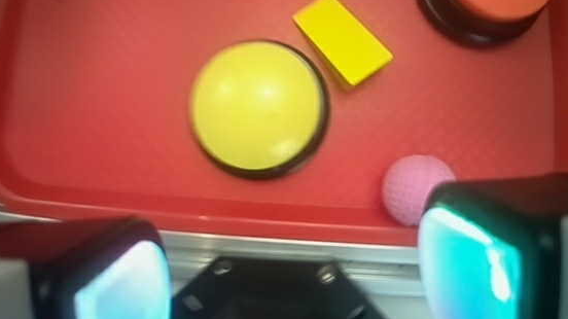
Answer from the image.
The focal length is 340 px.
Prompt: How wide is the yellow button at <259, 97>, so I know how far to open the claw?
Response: About 79 mm.

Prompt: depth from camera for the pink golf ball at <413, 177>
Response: About 189 mm.

